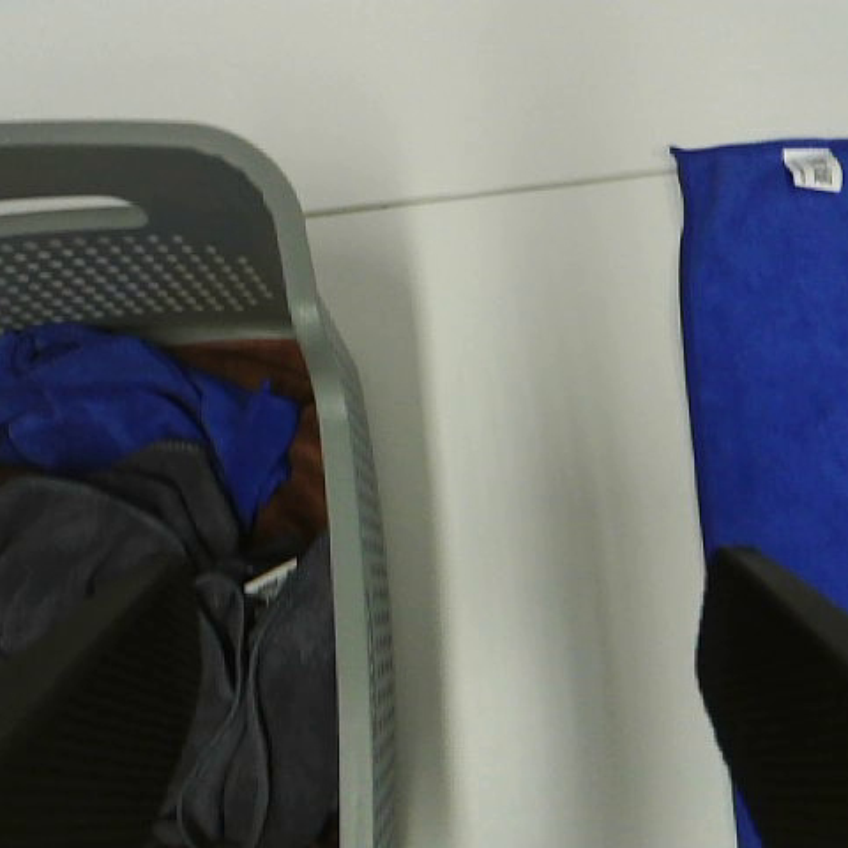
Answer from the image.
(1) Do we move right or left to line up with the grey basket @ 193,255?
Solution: left
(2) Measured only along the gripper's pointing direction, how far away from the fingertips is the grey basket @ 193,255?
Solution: 284 mm
